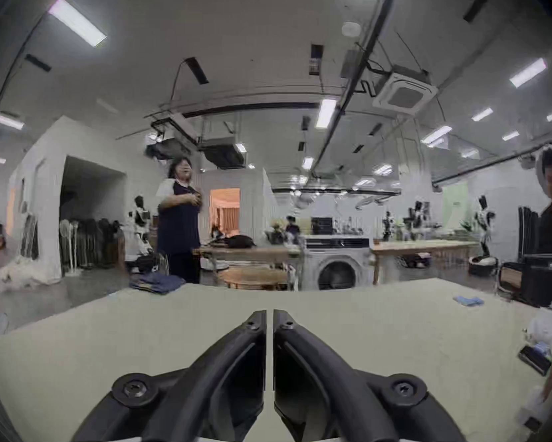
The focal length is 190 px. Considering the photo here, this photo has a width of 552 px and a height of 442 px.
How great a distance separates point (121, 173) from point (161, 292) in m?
4.750

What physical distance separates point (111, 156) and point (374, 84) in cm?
598.4

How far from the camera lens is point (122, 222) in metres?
3.735

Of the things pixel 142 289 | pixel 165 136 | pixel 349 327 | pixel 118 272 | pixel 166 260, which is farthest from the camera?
pixel 165 136

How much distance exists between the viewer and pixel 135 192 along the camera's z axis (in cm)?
412.6

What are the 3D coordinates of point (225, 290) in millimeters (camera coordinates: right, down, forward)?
(-280, 387, 977)

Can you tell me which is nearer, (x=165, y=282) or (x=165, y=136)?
(x=165, y=282)

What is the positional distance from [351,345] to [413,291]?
26.22 inches

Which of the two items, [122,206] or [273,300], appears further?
[122,206]

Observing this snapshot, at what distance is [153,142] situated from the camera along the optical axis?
4839 mm

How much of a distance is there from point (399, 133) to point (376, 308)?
24.745ft

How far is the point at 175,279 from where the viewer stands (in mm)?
973

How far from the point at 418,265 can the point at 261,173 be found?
561.9cm

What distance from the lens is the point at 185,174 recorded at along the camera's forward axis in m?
1.702

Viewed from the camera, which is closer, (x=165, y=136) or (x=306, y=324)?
(x=306, y=324)

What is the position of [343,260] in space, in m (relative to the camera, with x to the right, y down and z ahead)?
(0.571, 0.333, 1.518)

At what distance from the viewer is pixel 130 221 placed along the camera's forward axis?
2911 millimetres

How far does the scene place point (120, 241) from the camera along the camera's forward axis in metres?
3.600

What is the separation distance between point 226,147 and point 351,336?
558.3 cm

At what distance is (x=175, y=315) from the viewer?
1.959 ft

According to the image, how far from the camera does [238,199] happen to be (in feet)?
21.972

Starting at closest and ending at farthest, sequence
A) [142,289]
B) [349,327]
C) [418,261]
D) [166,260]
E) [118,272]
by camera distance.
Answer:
[349,327] → [142,289] → [166,260] → [118,272] → [418,261]

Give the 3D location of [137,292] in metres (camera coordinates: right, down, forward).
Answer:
(-0.698, 0.358, 0.737)
